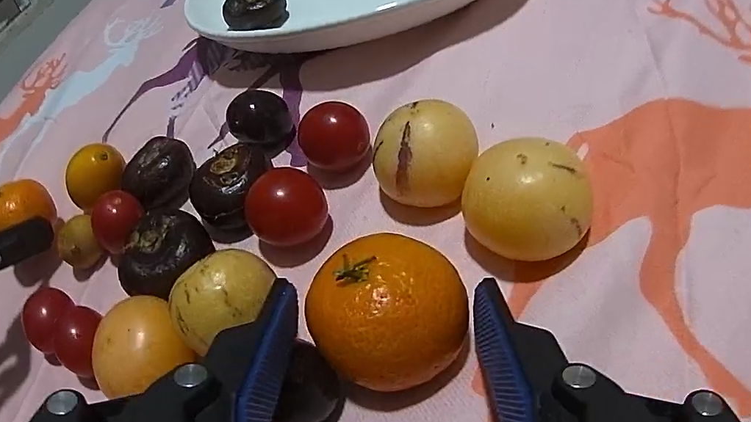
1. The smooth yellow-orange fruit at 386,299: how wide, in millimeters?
43
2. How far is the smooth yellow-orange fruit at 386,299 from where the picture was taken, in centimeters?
10.9
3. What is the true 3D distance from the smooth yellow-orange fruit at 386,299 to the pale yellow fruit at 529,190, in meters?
0.053
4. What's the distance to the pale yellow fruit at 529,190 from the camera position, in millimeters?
128
